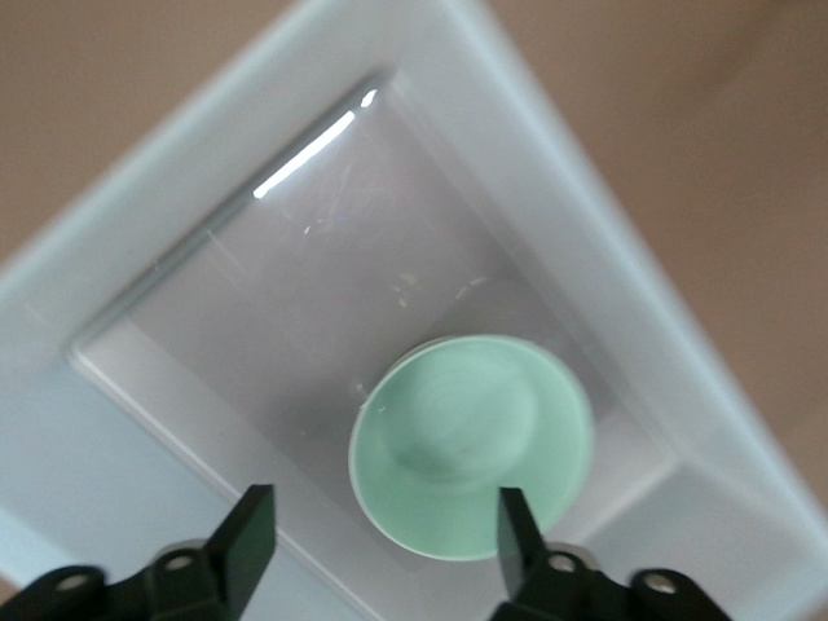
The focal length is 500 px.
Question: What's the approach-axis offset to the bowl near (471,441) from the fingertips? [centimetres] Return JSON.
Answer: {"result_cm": 12.2}

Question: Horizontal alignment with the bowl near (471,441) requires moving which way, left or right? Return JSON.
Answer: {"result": "right"}

